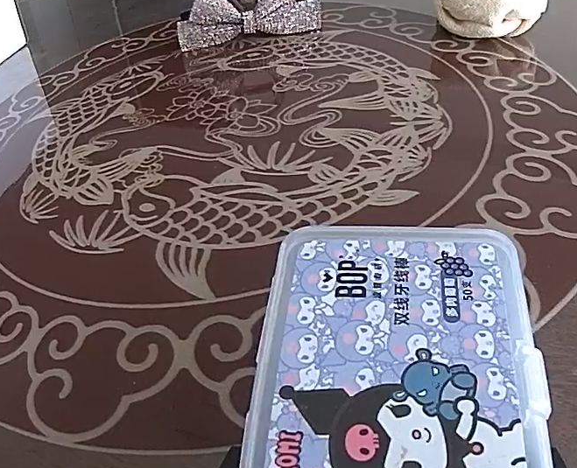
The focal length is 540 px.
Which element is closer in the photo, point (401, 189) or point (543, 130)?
point (401, 189)

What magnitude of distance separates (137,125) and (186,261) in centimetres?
11.3

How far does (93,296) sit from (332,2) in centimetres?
28.6

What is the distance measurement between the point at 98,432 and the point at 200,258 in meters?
0.069

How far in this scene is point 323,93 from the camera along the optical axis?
0.855 ft

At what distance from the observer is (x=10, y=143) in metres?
0.284

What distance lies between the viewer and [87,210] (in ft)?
0.711

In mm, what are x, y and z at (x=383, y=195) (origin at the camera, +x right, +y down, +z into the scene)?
(34, -14, 195)

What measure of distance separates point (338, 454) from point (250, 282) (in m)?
0.088

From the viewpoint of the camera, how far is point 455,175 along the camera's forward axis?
19.9cm

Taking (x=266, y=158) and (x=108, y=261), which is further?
(x=266, y=158)

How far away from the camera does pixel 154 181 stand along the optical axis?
0.733 feet

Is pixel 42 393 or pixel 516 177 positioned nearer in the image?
pixel 42 393

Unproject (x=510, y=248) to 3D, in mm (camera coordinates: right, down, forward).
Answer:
(51, 3, 117)

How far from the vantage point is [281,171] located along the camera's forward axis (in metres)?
0.214

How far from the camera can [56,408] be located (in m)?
0.147

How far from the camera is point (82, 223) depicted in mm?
211
